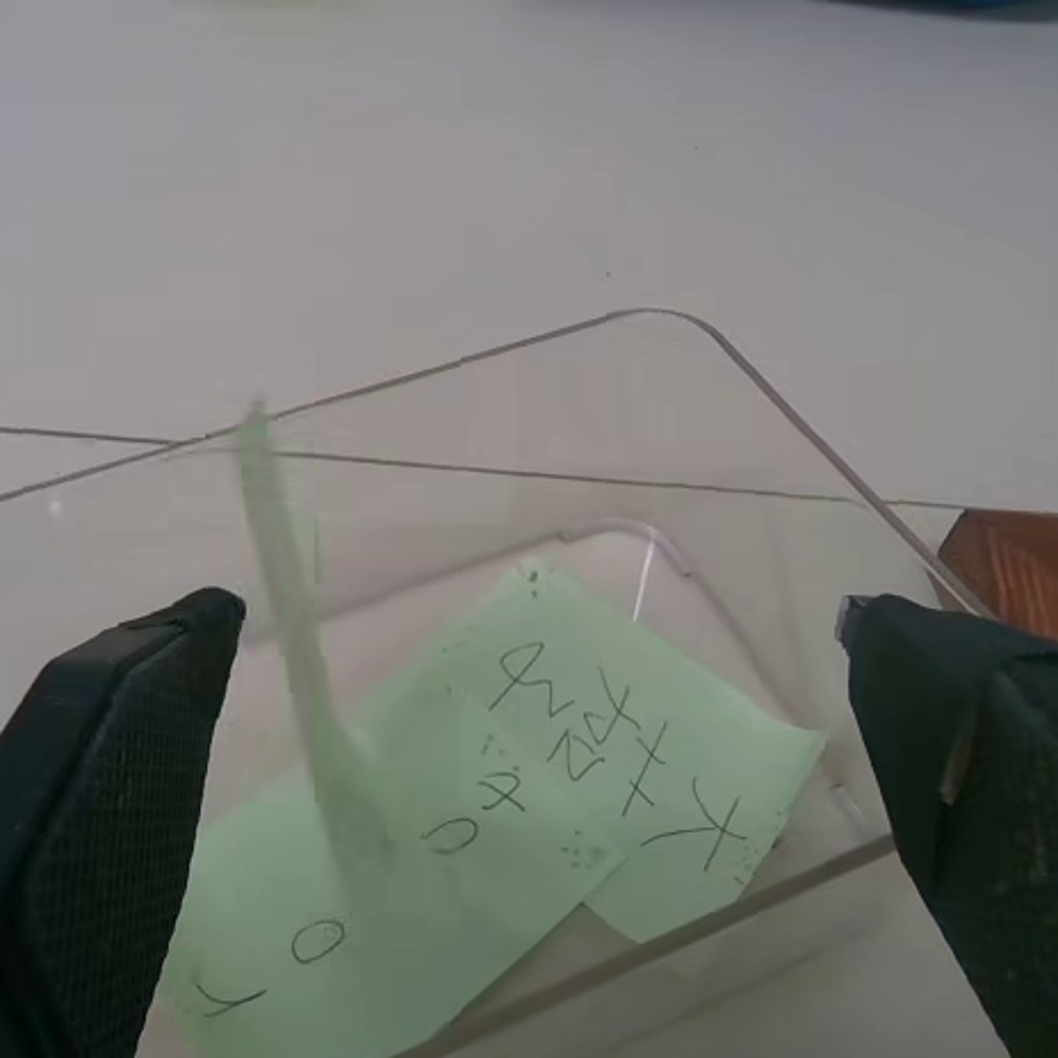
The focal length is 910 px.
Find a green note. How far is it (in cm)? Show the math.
Position in the image: (306, 974)
Edge pixels: (187, 1037), (530, 762)
Apparent size = √((530 - 187)² + (1037 - 762)²) = 440 px
True size ≈ 7.0 cm
Distance from the camera = focal length × true size / apparent size = 910 × 7.0 / 440 = 14.5 cm
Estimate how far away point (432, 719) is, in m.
0.167
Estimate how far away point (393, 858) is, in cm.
15.1
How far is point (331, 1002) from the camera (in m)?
0.141
